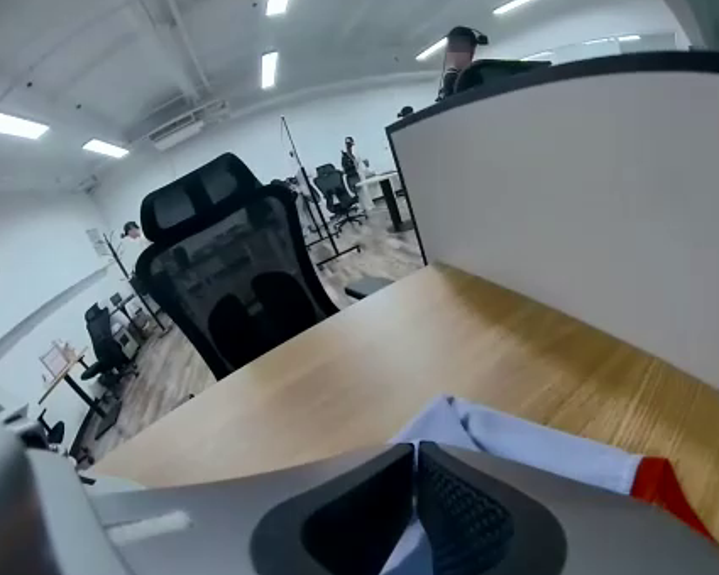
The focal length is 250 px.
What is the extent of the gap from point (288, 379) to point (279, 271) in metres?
0.569

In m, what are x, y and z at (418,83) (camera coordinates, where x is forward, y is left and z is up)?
(4.764, -1.039, 4.419)

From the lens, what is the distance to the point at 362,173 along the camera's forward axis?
4210mm

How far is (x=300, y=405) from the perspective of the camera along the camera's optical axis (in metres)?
0.277

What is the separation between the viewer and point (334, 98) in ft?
15.082

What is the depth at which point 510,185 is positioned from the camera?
0.237 m

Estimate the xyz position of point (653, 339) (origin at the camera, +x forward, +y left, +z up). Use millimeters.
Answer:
(132, -258, -38)

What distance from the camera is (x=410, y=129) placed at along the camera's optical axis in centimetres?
35.0

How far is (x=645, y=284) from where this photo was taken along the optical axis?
0.132 meters

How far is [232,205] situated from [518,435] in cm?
91.4

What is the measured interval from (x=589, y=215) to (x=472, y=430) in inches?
8.26

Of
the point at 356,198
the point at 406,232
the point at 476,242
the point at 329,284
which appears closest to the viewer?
the point at 476,242

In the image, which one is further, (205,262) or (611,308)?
(205,262)

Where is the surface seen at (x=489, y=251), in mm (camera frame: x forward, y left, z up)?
(316, -172, 53)

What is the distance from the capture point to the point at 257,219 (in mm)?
824

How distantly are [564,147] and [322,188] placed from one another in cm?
448.7

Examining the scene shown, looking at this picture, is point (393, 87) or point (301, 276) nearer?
point (301, 276)

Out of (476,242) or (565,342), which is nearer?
(565,342)

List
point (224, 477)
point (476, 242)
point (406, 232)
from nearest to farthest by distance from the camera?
1. point (224, 477)
2. point (476, 242)
3. point (406, 232)

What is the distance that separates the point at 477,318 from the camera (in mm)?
285

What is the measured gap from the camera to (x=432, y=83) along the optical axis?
188.57 inches

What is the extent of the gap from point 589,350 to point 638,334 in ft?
0.170

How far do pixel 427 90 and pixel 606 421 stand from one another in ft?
21.439
